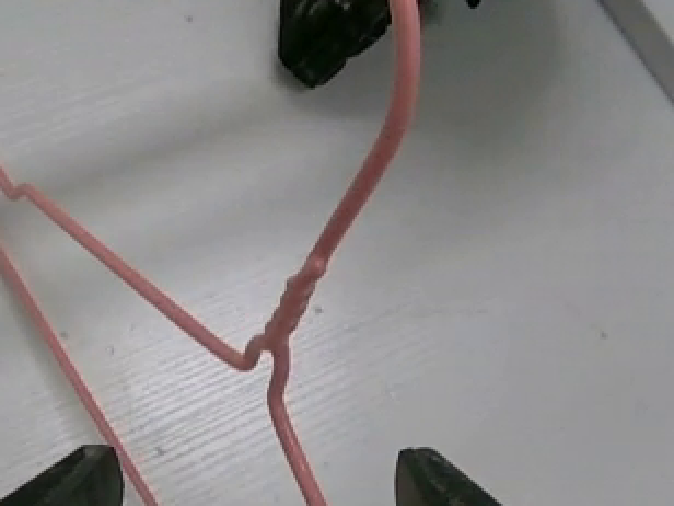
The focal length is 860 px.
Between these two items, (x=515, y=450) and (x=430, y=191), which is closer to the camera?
(x=515, y=450)

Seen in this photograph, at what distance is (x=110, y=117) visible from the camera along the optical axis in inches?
14.60

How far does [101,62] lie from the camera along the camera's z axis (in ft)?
1.254

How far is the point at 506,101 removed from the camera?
41.9 centimetres

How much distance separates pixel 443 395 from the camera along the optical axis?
344 millimetres

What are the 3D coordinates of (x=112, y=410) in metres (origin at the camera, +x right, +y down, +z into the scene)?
(-0.084, 0.059, 0.313)

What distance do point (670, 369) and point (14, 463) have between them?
27.2 centimetres

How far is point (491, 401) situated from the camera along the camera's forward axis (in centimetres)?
34.8

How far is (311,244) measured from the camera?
36.2cm

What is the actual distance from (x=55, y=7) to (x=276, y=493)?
9.33 inches

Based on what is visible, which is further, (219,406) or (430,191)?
(430,191)

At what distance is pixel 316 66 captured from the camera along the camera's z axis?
38.1cm

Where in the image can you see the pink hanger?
[281, 340]

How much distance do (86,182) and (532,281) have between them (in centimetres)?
19.4

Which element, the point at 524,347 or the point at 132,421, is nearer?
the point at 132,421

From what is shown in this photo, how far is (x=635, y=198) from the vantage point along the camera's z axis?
16.13 inches

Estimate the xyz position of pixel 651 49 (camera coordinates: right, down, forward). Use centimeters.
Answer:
(15.3, -9.8, 44.4)

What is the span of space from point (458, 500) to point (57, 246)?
263mm
